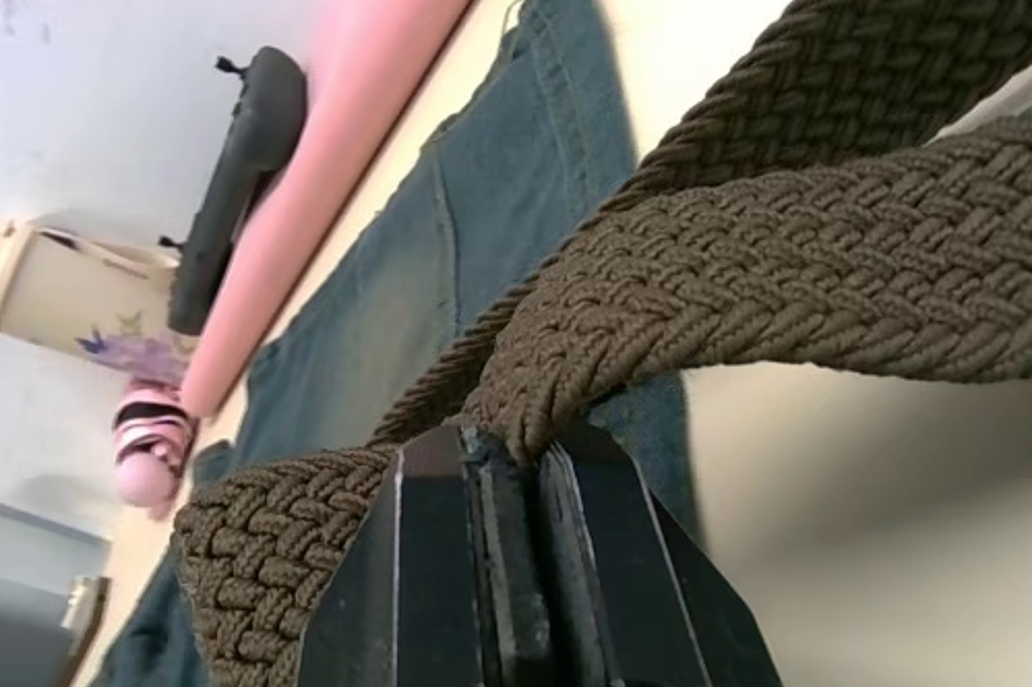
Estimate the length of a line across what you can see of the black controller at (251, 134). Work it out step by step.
Real size: about 16.4 cm
Edges: (221, 283), (269, 48)
Size in the image = sqrt((269 - 221)^2 + (283 - 48)^2) = 240 px
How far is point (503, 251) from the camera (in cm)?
25.1
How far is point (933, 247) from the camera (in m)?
0.073
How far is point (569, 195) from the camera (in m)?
0.223
